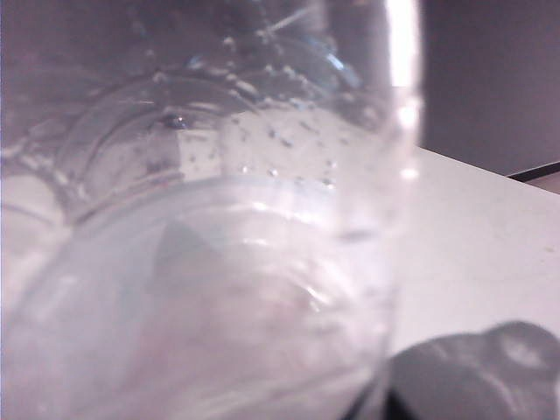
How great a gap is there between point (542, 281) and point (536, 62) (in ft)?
5.50

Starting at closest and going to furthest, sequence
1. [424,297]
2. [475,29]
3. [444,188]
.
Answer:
[424,297], [444,188], [475,29]

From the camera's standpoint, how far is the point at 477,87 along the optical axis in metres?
1.51

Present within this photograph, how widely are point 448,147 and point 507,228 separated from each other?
1.43 metres

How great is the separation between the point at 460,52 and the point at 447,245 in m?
1.35

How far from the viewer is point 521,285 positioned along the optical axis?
0.24 meters

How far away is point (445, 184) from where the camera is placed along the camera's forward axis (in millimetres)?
354

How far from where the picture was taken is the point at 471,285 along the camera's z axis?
0.800 feet

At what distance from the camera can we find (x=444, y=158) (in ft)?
1.30

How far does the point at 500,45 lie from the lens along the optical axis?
4.750ft

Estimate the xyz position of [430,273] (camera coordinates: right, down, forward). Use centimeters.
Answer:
(9.3, 4.1, 25.6)

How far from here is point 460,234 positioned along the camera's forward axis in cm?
28.9

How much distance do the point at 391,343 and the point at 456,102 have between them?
4.903 feet

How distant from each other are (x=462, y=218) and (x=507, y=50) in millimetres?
1475

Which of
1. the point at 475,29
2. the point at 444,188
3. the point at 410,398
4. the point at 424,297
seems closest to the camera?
the point at 410,398

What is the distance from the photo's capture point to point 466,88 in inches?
58.67

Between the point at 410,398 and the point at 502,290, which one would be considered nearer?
the point at 410,398

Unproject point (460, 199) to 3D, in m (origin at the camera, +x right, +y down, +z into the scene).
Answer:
(0.145, -0.008, 0.331)

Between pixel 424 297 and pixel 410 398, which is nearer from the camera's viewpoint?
pixel 410 398

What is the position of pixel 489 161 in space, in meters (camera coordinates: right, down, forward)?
(0.895, -0.207, 1.751)

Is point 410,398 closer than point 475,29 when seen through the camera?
Yes

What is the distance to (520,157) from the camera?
1818 millimetres

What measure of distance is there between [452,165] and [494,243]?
12.5 centimetres
